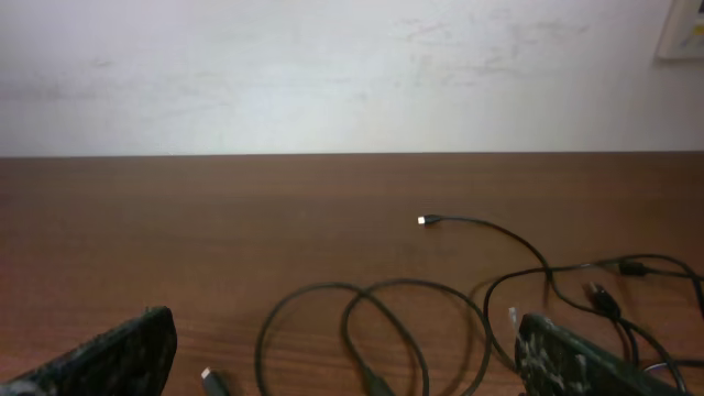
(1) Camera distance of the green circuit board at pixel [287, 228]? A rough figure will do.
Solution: I can't tell, because I don't see any green circuit board.
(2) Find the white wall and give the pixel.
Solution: [330, 77]
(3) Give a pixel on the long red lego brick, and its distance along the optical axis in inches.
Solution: I can't answer that: there isn't a long red lego brick in the photo.
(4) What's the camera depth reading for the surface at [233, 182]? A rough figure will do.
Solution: 23 inches.
